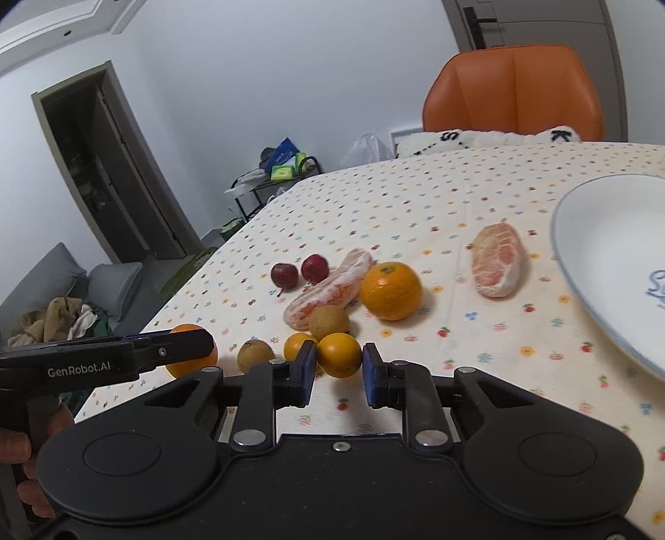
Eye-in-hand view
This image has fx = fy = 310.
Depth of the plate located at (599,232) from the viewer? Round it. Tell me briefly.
Roughly 16 centimetres from the viewpoint.
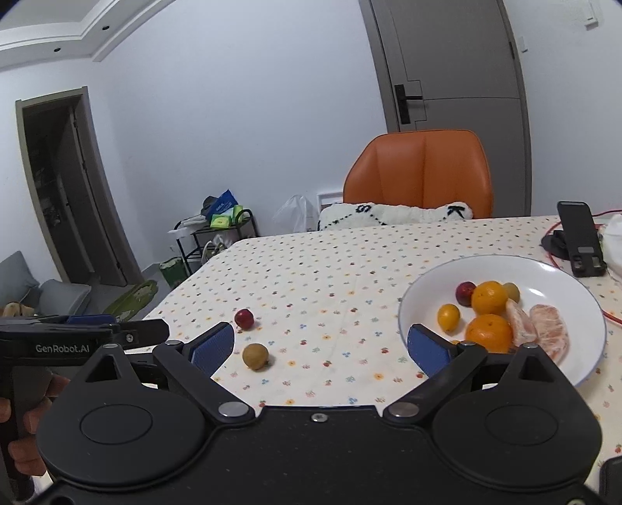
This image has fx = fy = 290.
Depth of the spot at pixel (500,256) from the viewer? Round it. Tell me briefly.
Roughly 29 centimetres from the viewpoint.
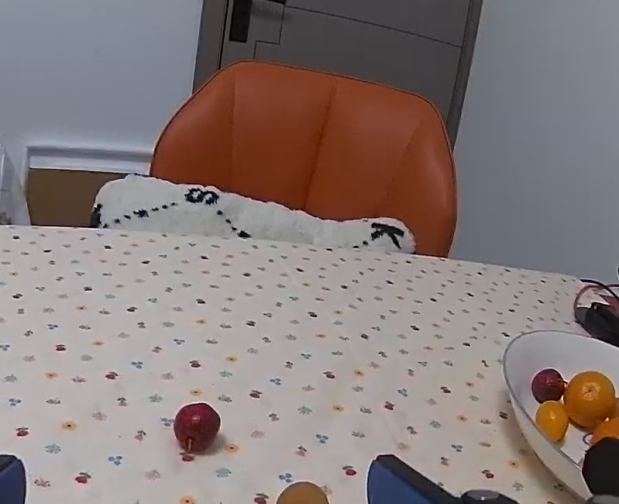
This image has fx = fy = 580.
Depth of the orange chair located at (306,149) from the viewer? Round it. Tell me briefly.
Roughly 92 centimetres from the viewpoint.
